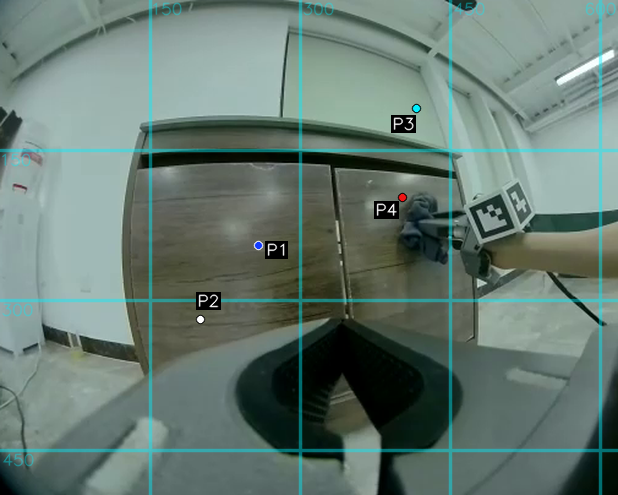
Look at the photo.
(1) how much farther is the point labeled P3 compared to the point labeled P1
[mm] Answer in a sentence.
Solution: It's 944 millimetres deeper.
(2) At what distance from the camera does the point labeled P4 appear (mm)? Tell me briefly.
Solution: About 345 millimetres.
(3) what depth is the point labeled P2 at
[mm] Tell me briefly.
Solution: Estimated at 269 millimetres.
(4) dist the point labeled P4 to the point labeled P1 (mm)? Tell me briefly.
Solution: approx 295 millimetres
